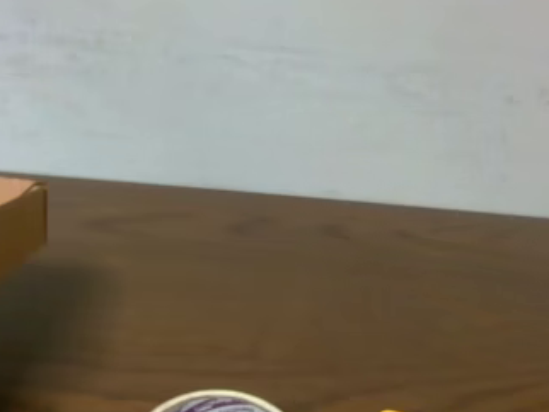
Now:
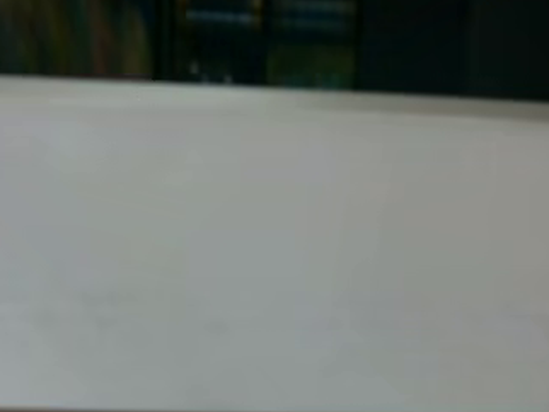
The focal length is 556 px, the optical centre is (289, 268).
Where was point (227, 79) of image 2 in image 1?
out of view
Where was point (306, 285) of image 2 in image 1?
[321, 45]
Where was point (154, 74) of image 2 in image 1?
out of view
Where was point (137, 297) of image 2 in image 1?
[126, 46]
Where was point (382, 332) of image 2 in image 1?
[401, 110]
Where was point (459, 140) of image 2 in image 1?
out of view
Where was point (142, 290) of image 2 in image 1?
[131, 38]
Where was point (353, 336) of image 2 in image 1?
[369, 112]
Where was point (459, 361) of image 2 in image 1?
[480, 151]
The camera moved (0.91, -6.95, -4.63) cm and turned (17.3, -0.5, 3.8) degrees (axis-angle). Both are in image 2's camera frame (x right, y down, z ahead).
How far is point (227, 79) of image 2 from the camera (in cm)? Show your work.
Same point in image 1: out of view, so can't triangulate
Estimated depth ~ 66.3 cm
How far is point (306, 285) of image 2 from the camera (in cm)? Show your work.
Same point in image 1: (321, 45)
Lens distortion: small
Without the rotation = (321, 45) rotated by (-17.3, 0.5, -3.8) degrees = (315, 222)
Shift in y = 222 - 285 = -63 px
Pixels from centre = 222 - 268 = -46 px
Depth = (focal length * move down - pixels from centre * move ahead) / shift = (556 * (-6.95) - (-46) * (-4.63)) / (-63) = (-3864.2 - 212.98) / (-63) = -4077.18 / (-63) = 64.7 cm
